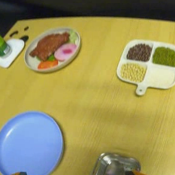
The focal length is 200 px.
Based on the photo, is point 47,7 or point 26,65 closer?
point 26,65

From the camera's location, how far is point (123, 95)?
0.467 metres

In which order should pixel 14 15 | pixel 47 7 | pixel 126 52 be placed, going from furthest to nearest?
pixel 14 15
pixel 47 7
pixel 126 52

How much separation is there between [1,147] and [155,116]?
396mm

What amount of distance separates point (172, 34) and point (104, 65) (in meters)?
0.251

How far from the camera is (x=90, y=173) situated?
0.370 m

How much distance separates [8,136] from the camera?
1.571 feet

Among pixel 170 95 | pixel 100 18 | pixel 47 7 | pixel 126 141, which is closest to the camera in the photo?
pixel 126 141

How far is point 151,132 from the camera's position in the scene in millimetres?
388

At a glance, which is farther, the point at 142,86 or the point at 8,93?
the point at 8,93

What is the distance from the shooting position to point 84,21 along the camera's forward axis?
0.712 metres

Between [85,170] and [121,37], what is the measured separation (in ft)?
1.486

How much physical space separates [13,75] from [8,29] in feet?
1.588

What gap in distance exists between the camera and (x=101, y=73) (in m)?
0.528

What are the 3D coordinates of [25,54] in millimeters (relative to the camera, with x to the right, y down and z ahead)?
(-208, -129, 635)

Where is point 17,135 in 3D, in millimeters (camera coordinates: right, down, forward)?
(-181, 142, 474)

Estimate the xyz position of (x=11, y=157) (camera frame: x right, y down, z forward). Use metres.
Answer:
(-0.193, 0.202, 0.441)

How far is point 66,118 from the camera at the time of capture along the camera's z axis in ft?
1.553

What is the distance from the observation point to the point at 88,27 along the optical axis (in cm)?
67.9

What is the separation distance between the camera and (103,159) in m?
0.321

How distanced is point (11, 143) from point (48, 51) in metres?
0.339

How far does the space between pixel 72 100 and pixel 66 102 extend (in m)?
0.015

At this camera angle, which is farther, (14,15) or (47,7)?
(14,15)
